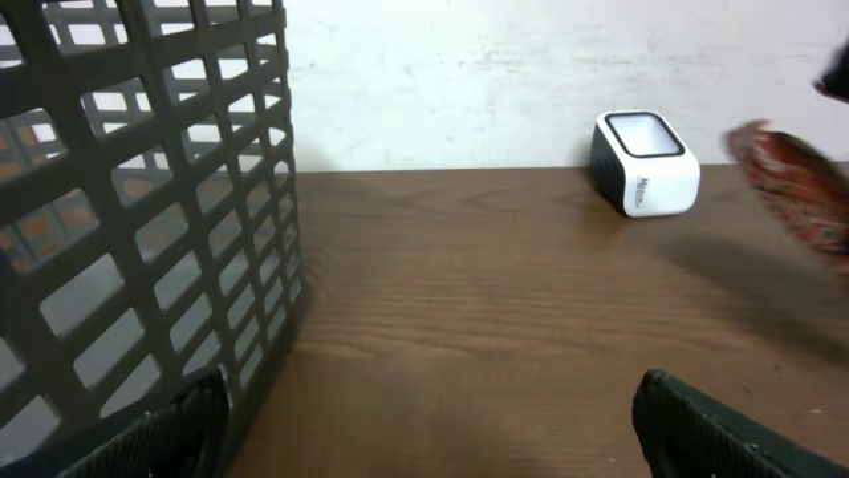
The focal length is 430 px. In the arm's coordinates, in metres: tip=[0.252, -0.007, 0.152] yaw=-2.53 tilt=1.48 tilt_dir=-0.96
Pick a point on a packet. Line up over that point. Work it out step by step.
Packet: pixel (796, 179)
Where the gripper would land: below the image
Offset right in the image ≈ 0.223 m
Offset up in the image ≈ 0.175 m
Image right, in the arm's axes = (cos(yaw), sin(yaw)) = (cos(-2.53), sin(-2.53)) = (-0.819, -0.574)
Image up, in the arm's axes = (-sin(yaw), cos(yaw)) = (0.574, -0.819)
Move = offset right × image right + offset up × image up = 0.223 × (-0.819, -0.574) + 0.175 × (0.574, -0.819) = (-0.082, -0.271) m
New position = tip + move = (0.252, -0.007) + (-0.082, -0.271) = (0.170, -0.278) m
Length of the move = √((-0.082)² + (-0.271)²) = 0.283 m
Lined up before moving (within 0.02 m)? 0.283 ≥ 0.02, so no
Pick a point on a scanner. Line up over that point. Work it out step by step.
Scanner: pixel (645, 162)
Where the gripper would land: below the image
Offset right in the image ≈ 0.232 m
Offset up in the image ≈ 0.370 m
Image right, in the arm's axes = (cos(yaw), sin(yaw)) = (cos(-2.53), sin(-2.53)) = (-0.819, -0.574)
Image up, in the arm's axes = (-sin(yaw), cos(yaw)) = (0.574, -0.819)
Move = offset right × image right + offset up × image up = 0.232 × (-0.819, -0.574) + 0.370 × (0.574, -0.819) = (0.022, -0.436) m
New position = tip + move = (0.252, -0.007) + (0.022, -0.436) = (0.274, -0.443) m
Length of the move = √(0.022² + (-0.436)²) = 0.437 m
Lined up before moving (within 0.02 m)? 0.437 ≥ 0.02, so no
